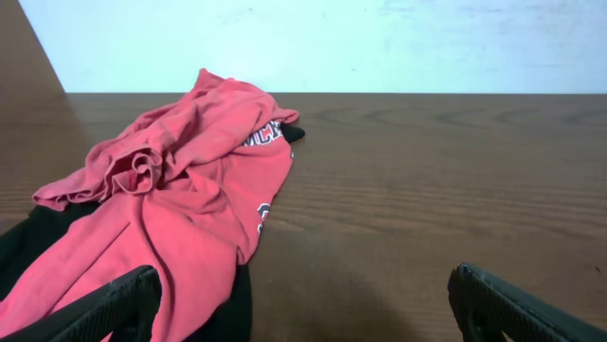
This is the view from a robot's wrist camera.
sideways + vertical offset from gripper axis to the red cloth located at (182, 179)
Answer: Left 11.5 centimeters, then down 6.1 centimeters
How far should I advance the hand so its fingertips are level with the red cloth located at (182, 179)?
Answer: 18.4 centimeters
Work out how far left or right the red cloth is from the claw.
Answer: Left 11.5 centimeters
